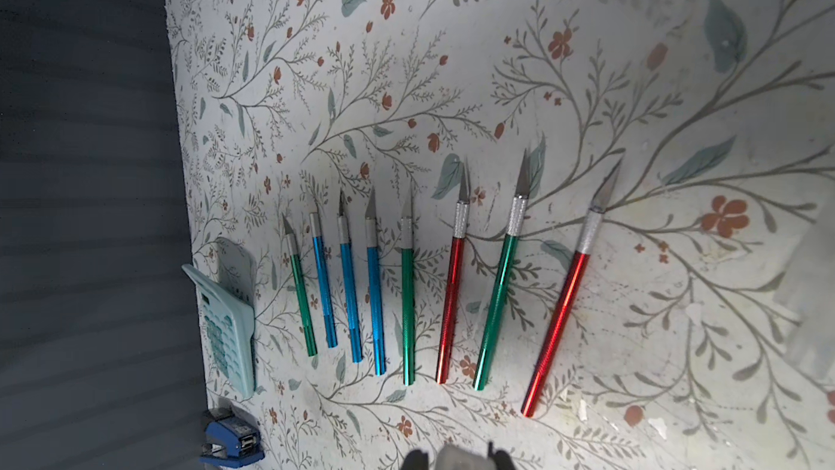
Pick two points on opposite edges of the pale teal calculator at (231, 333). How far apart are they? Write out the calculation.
Actual size ≈ 13.5 cm
Edge pixels: (215, 283), (252, 394)
Size in pixels = √((252 − 215)² + (394 − 283)²) = 117 px
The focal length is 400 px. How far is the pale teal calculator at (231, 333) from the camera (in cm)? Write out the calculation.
Distance from the camera = focal length × actual size / size in pixels = 400 × 13.5 / 117 = 46.2 cm
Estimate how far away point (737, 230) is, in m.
0.158
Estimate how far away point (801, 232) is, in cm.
14.5
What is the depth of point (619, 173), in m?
0.185
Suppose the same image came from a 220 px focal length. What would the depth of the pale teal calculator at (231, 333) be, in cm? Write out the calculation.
Distance from the camera = focal length × actual size / size in pixels = 220 × 13.5 / 117 = 25.4 cm
